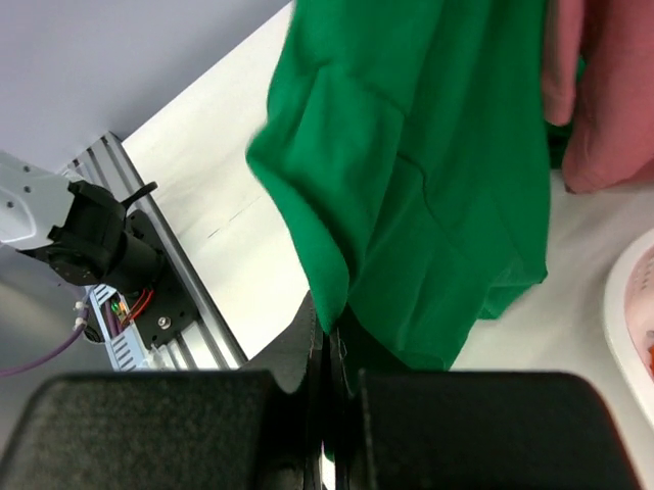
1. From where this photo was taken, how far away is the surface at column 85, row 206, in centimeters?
37
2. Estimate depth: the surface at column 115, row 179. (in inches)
23
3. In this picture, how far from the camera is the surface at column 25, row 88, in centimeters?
55
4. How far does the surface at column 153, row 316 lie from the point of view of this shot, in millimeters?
449
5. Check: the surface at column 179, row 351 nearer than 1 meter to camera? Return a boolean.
True
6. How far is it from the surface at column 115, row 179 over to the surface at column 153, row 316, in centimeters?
26
